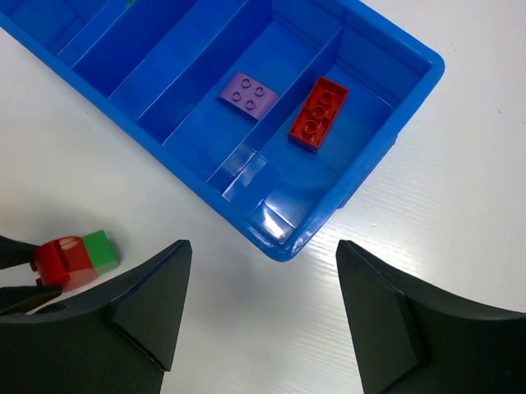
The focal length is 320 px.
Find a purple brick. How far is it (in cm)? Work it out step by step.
Location: (243, 92)
Edge pixels: (241, 109), (257, 82)
Apparent size = √((257 − 241)² + (109 − 82)²) = 31 px
Actual size ≈ 3.1 cm
Depth = focal length × actual size / apparent size = 320 × 3.1 / 31 = 32.0 cm
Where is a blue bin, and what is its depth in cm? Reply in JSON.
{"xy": [154, 61], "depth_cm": 34.3}
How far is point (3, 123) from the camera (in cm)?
34.7
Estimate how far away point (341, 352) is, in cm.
29.2
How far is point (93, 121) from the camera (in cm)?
34.1
